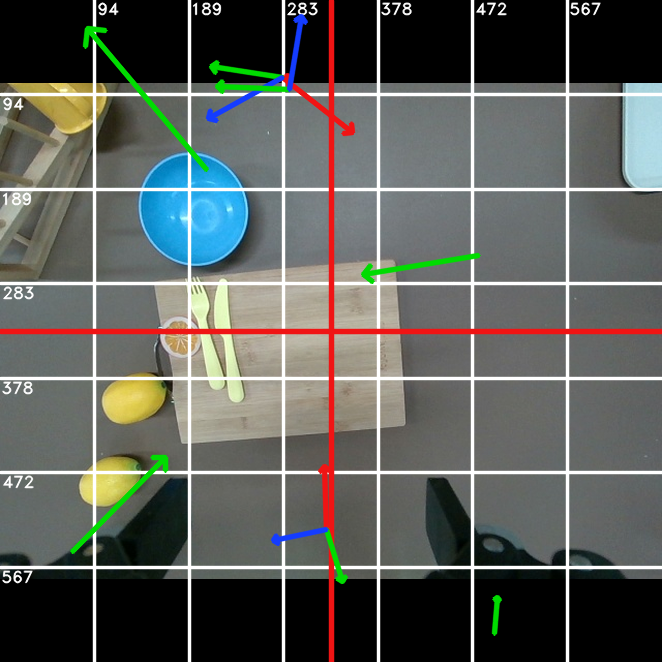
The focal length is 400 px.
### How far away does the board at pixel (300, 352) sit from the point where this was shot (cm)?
Approx. 56.2cm

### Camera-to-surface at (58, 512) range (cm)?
Approx. 61.8cm

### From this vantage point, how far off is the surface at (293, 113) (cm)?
Approx. 52.2cm

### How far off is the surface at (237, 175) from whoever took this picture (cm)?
Approx. 53.5cm

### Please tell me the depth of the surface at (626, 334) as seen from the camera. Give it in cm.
Approx. 56.9cm

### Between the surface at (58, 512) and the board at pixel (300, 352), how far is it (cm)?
Approx. 46.1cm

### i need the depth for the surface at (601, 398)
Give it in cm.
Approx. 58.5cm

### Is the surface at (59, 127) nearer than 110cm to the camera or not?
Yep

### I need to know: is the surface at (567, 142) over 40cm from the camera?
Yep

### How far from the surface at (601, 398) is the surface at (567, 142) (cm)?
Approx. 36.4cm

